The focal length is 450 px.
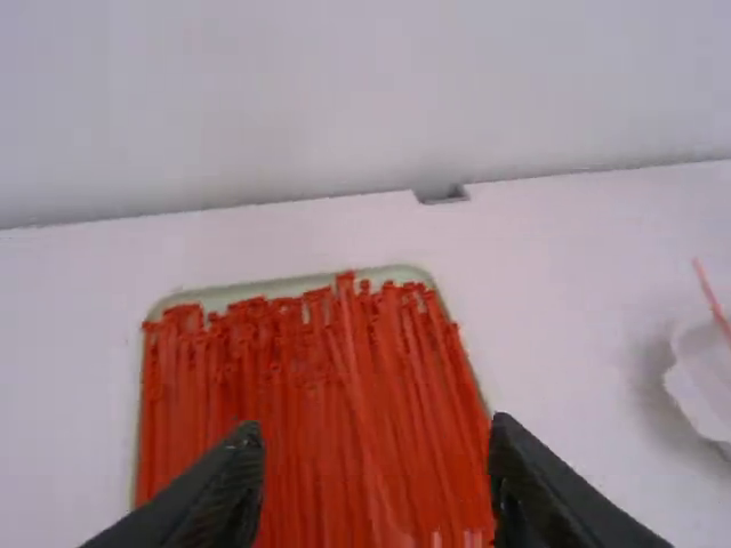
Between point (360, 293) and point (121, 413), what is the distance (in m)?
0.214

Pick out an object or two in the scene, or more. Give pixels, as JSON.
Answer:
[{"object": "ties", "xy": [310, 400]}]

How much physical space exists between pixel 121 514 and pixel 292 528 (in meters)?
0.111

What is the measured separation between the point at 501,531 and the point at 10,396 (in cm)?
38.6

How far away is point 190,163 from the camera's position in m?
0.465

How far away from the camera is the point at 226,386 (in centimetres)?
33.9

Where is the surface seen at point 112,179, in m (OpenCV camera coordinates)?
(-0.270, -0.102, 0.455)

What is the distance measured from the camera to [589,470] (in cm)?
33.6

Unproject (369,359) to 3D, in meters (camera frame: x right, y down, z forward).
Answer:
(-0.005, 0.067, 0.369)

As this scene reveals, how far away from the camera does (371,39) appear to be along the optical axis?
421mm

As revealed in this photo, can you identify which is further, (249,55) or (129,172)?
(129,172)

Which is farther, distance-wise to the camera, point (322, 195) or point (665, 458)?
point (322, 195)

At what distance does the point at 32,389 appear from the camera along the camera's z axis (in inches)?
13.15

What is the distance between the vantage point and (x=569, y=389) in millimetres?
380

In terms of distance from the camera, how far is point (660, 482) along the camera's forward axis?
335 mm

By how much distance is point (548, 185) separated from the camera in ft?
1.893

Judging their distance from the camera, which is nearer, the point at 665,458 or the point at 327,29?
the point at 665,458

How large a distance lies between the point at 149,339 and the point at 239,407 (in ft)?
0.324
